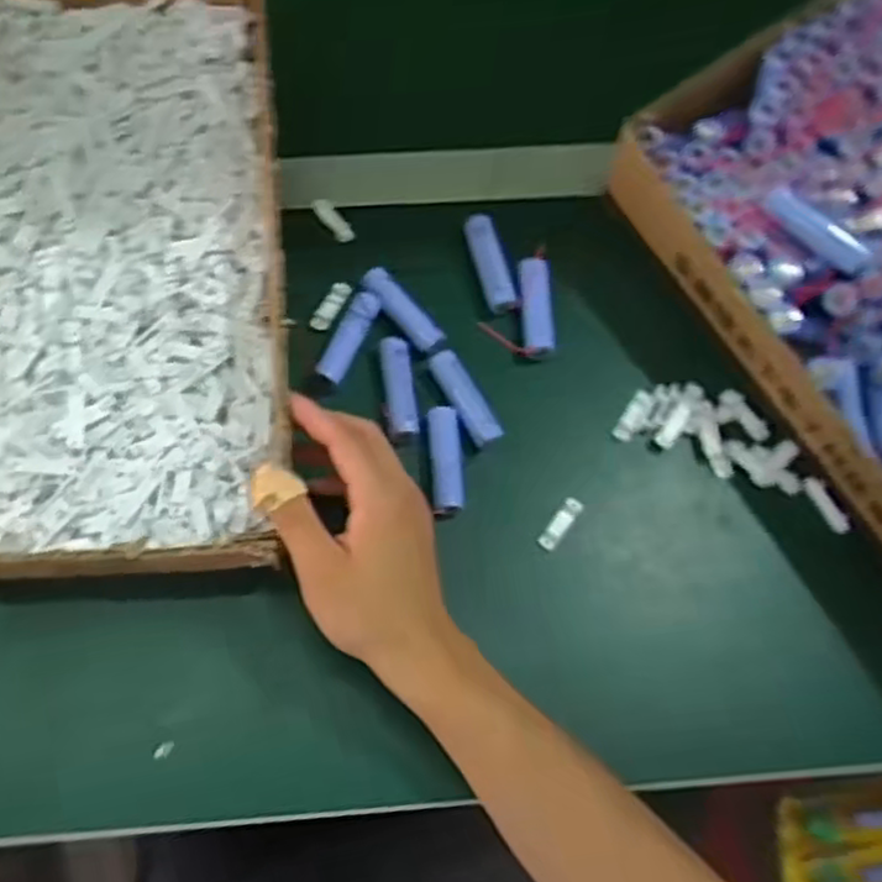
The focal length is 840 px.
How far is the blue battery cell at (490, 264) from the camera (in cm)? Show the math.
Endpoints: (474, 214), (507, 312)
Physical size ≈ 6.8 cm
Size in pixels = √((507 - 474)² + (312 - 214)²) = 103 px
Depth = focal length × physical size / size in pixels = 840 × 6.8 / 103 = 55.5 cm
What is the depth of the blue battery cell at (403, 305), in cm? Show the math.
Endpoints: (368, 270), (438, 350)
Physical size ≈ 6.7 cm
Size in pixels = √((438 - 368)² + (350 - 270)²) = 106 px
Depth = focal length × physical size / size in pixels = 840 × 6.7 / 106 = 53.1 cm
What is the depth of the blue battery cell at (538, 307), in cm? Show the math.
Endpoints: (533, 256), (540, 357)
Physical size ≈ 6.6 cm
Size in pixels = √((540 - 533)² + (357 - 256)²) = 101 px
Depth = focal length × physical size / size in pixels = 840 × 6.6 / 101 = 54.9 cm
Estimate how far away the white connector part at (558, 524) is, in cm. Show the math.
Endpoints: (577, 500), (542, 549)
Physical size ≈ 3.8 cm
Size in pixels = √((577 - 542)² + (549 - 500)²) = 60 px
Depth = focal length × physical size / size in pixels = 840 × 3.8 / 60 = 53.2 cm
